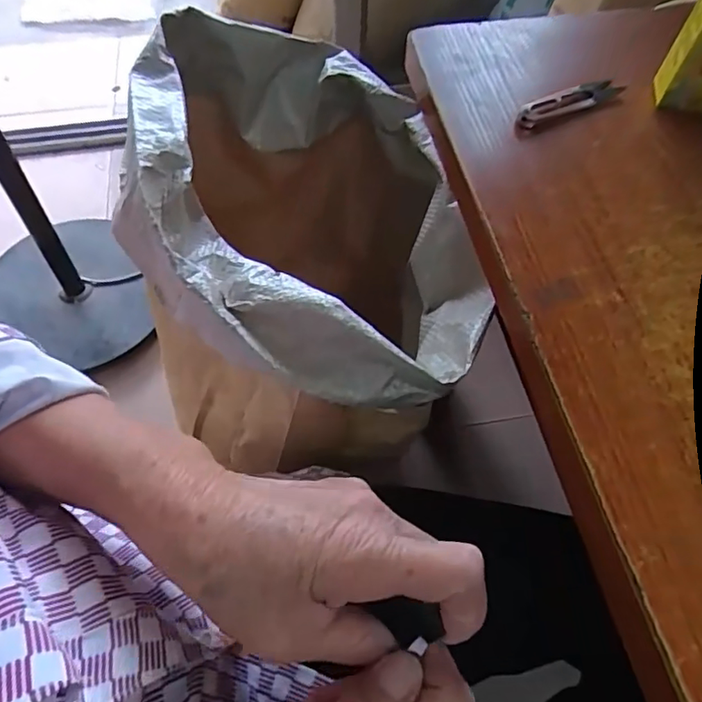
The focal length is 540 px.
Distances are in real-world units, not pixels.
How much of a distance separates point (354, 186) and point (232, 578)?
0.527 meters

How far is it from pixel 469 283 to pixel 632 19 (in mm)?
309

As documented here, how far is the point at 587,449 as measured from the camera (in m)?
0.298

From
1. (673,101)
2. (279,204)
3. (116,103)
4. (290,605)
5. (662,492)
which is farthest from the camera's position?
(116,103)

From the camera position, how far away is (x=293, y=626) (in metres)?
0.198

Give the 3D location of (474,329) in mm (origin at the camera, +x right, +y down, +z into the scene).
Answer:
(88, -15, 384)

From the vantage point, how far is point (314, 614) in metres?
0.205

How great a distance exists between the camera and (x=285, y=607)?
19.5 centimetres

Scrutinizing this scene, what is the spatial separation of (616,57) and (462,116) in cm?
19.7

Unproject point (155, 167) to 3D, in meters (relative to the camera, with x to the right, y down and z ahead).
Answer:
(-0.145, -0.137, 0.400)

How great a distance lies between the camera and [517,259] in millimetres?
366

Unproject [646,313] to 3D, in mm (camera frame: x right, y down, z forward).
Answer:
(187, -24, 341)

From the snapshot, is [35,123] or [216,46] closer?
[216,46]

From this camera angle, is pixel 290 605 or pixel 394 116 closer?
pixel 290 605

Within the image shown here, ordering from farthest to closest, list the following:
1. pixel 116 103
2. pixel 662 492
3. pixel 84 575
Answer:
pixel 116 103
pixel 662 492
pixel 84 575

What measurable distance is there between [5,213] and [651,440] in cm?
140.4

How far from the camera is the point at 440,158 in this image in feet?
1.441

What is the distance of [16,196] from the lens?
83.2 cm

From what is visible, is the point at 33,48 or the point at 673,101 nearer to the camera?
the point at 673,101

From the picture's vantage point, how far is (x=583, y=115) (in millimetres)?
428

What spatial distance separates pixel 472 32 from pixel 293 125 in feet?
0.619

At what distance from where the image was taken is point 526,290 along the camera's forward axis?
34.8cm

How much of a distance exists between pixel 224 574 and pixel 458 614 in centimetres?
8.7
